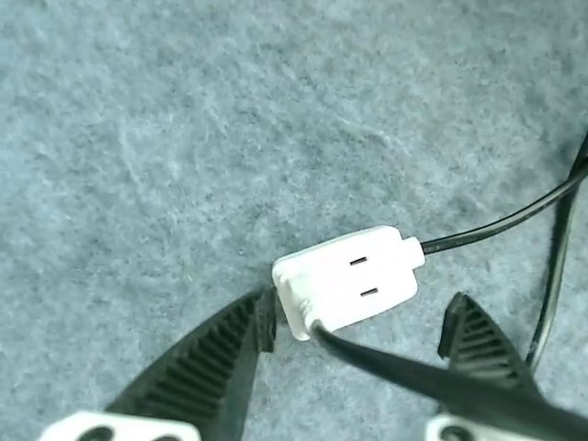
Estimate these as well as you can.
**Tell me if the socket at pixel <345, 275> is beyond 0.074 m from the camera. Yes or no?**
Yes

